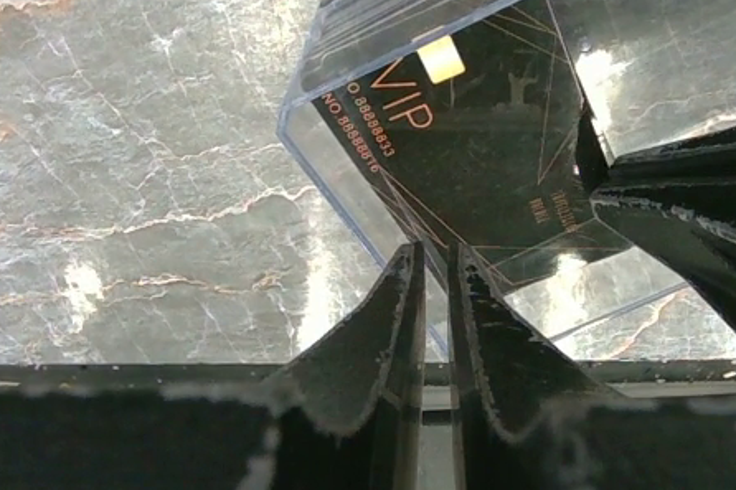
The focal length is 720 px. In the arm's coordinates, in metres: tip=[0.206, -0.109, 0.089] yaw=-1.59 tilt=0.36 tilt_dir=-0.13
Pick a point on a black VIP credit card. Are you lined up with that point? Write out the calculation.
Black VIP credit card: at (456, 124)
Spot straight below the gripper: (430, 168)
Gap right in the picture ~ 0.007 m
Gap up in the picture ~ 0.012 m
Picture right, in the arm's axes = (cos(yaw), sin(yaw)) = (cos(-1.59), sin(-1.59)) = (-0.019, -1.000)
Picture up, in the arm's axes = (-sin(yaw), cos(yaw)) = (1.000, -0.019)
Move = gap right * picture right + gap up * picture up = 0.007 * (-0.019, -1.000) + 0.012 * (1.000, -0.019) = (0.012, -0.007) m
New position = tip + move = (0.206, -0.109) + (0.012, -0.007) = (0.218, -0.116) m
Length of the move = sqrt(0.012**2 + (-0.007)**2) = 0.014 m
Lined up (within 0.02 m)? 0.014 < 0.02, so yes
